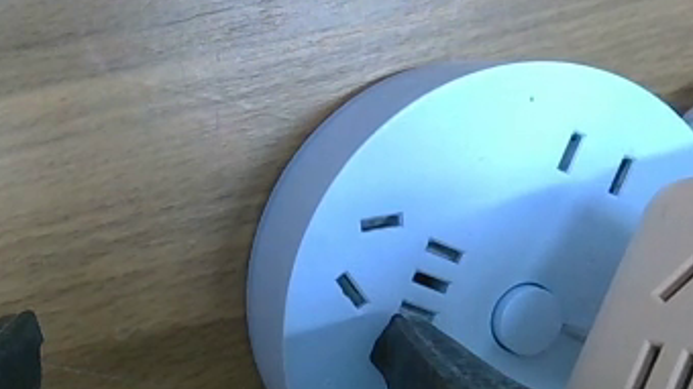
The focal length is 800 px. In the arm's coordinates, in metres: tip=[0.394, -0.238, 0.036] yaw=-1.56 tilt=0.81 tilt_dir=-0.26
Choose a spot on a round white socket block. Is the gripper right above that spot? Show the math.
Round white socket block: pixel (469, 200)
Where the gripper would land: (188, 309)
Error right in the image ≈ 0.047 m
Error up in the image ≈ 0.023 m
Image right, in the arm's axes = (cos(yaw), sin(yaw)) = (cos(-1.56), sin(-1.56)) = (0.011, -1.000)
Image up, in the arm's axes = (-sin(yaw), cos(yaw)) = (1.000, 0.011)
Move = error right × image right + error up × image up = 0.047 × (0.011, -1.000) + 0.023 × (1.000, 0.011) = (0.024, -0.047) m
Target = tip + move = (0.394, -0.238) + (0.024, -0.047) = (0.418, -0.285) m
Length of the move = √(0.024² + (-0.047)²) = 0.053 m
Lined up (within 0.02 m)? 0.053 ≥ 0.02, so no
